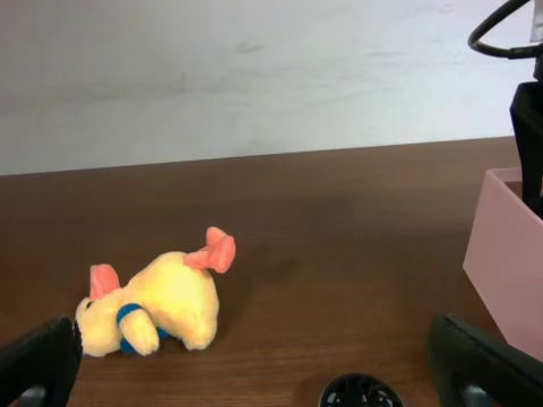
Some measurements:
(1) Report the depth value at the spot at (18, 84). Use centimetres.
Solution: Approximately 56.4 cm.
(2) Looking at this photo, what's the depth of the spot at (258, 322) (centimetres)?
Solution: It's roughly 31.3 cm from the lens.
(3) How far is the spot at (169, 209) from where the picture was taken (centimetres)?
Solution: Maybe 49.3 cm.
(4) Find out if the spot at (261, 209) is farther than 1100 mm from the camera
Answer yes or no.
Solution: no
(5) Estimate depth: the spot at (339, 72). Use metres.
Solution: Looks like 0.558 m.
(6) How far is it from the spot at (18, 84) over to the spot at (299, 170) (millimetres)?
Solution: Around 466 mm, point to point.
